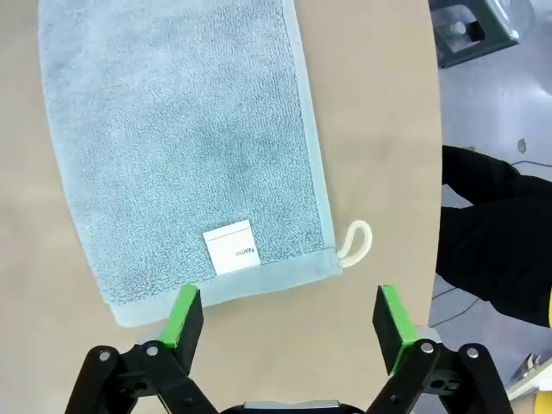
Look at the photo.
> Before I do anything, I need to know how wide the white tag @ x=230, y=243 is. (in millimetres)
Width-wise, the white tag @ x=230, y=243 comes in at 31 mm.
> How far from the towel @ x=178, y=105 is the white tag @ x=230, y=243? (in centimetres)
In the real scene, the white tag @ x=230, y=243 and the towel @ x=178, y=105 are separated by 9.6 cm, point to point.
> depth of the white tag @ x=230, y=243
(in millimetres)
In this image, the depth of the white tag @ x=230, y=243 is roughly 209 mm.
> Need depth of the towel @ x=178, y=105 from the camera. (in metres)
The distance between the lens and the towel @ x=178, y=105 is 0.179 m.
